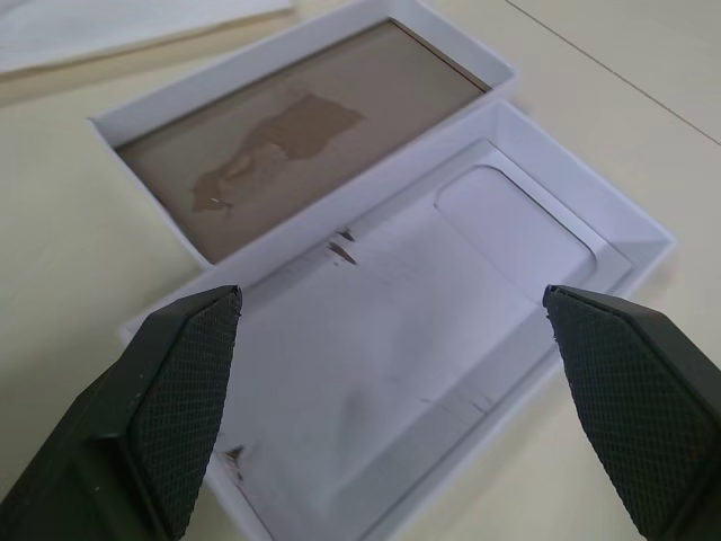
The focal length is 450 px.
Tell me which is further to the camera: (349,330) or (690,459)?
(349,330)

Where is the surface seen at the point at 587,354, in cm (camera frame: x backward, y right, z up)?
(-8.6, 4.5, -1.6)

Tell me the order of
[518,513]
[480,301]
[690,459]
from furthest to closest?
[480,301]
[518,513]
[690,459]

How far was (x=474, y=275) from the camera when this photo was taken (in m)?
0.19

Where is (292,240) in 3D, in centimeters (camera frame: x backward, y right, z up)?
(-17.8, -2.5, 1.1)

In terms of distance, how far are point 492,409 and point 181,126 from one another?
18.2 centimetres

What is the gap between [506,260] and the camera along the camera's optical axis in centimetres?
19.1

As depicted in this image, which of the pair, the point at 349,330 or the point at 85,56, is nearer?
the point at 349,330

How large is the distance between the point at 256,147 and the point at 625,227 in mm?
170

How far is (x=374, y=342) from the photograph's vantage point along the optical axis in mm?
169

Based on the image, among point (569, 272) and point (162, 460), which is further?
point (569, 272)

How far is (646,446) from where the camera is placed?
0.07 m

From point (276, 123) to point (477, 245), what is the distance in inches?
4.34

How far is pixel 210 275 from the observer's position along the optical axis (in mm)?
162

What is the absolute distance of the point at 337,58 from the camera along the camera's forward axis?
0.791 ft

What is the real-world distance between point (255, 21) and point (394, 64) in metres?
0.08

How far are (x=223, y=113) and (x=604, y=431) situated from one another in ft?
0.66

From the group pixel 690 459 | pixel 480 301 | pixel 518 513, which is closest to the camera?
pixel 690 459

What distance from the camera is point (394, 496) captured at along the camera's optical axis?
0.14 m

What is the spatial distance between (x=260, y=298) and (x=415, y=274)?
0.206ft

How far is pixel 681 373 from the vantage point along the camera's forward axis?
64 millimetres

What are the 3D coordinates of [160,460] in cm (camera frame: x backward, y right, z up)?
(-6.3, -2.7, -2.7)

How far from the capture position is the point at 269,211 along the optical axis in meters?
0.19
